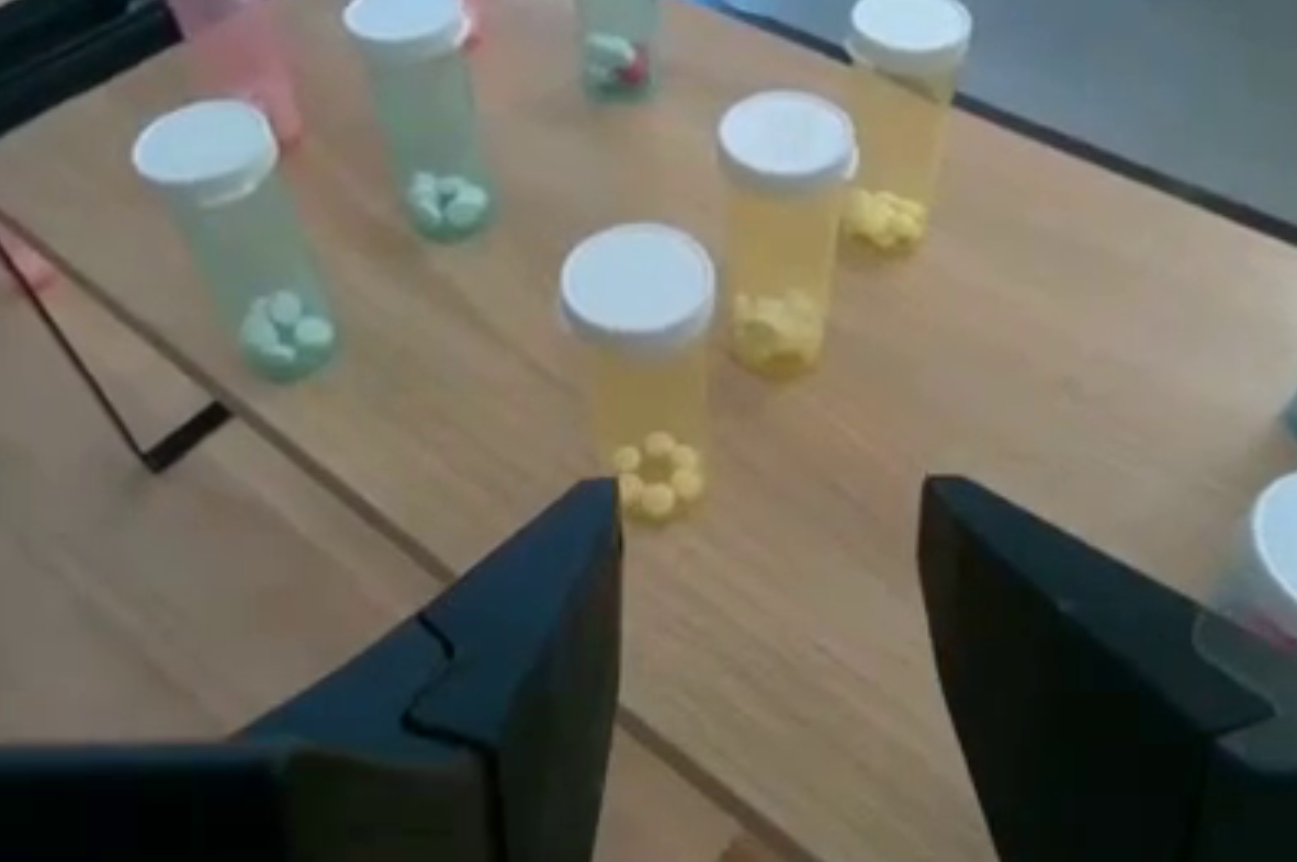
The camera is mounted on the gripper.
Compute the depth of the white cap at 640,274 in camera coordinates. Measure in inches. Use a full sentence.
Along the camera's viewing axis, the white cap at 640,274 is 7 inches out.
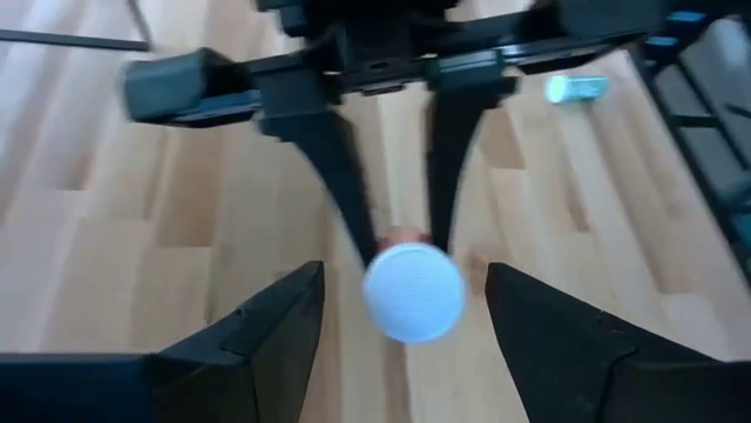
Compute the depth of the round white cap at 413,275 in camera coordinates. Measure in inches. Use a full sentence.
Along the camera's viewing axis, the round white cap at 413,275 is 4 inches out.
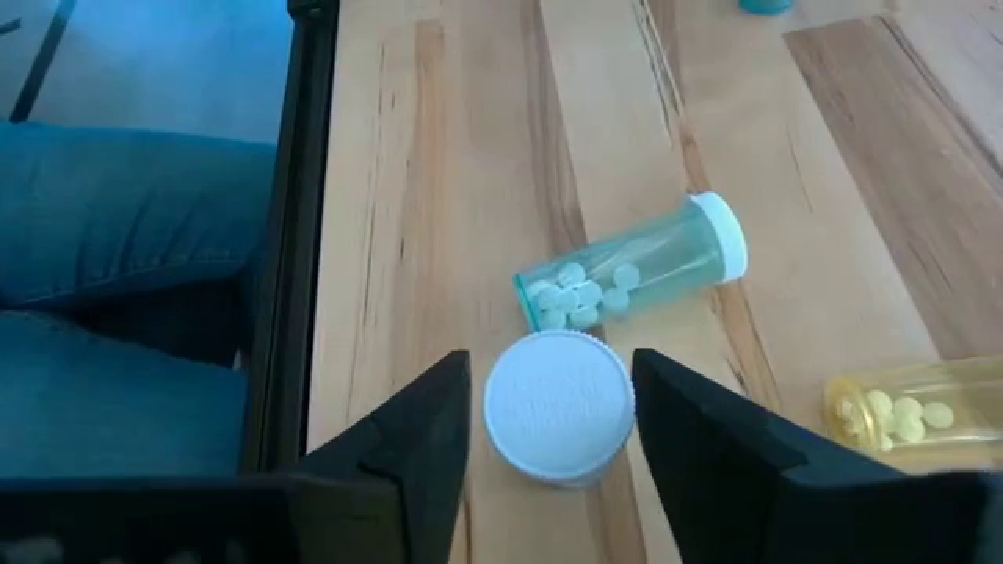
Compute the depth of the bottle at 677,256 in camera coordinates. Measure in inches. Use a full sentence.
Along the camera's viewing axis, the bottle at 677,256 is 6 inches out.
